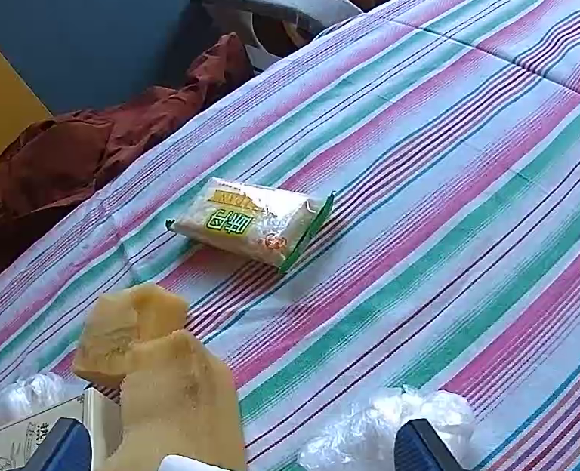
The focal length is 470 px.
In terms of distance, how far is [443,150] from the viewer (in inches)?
11.24

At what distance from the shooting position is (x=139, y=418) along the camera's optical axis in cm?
18.2

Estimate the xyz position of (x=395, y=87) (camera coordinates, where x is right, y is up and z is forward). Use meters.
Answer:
(0.084, 0.118, 0.347)

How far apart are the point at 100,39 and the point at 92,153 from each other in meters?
0.418

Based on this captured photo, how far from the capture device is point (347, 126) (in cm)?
33.6

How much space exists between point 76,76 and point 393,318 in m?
0.819

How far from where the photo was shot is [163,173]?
391 mm

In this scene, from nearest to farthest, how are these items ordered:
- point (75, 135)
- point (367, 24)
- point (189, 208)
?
1. point (189, 208)
2. point (367, 24)
3. point (75, 135)

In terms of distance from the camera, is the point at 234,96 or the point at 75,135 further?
the point at 75,135

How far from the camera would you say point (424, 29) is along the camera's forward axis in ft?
1.287

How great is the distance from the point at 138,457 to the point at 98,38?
0.841 meters

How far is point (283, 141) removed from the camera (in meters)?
0.354

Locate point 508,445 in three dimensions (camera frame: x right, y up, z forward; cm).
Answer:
(9.2, -8.2, 16.2)

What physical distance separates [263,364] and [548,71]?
0.294 metres

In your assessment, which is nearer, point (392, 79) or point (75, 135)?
point (392, 79)

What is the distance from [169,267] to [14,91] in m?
0.702

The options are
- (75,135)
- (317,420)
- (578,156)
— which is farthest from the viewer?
(75,135)

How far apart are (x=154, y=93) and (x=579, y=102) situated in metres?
0.532

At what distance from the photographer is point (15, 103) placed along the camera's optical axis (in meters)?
0.768

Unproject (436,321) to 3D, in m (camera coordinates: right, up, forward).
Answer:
(0.071, -0.040, 0.214)

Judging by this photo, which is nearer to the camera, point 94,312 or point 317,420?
point 317,420

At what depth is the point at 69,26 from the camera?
758mm

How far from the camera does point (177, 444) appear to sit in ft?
0.561
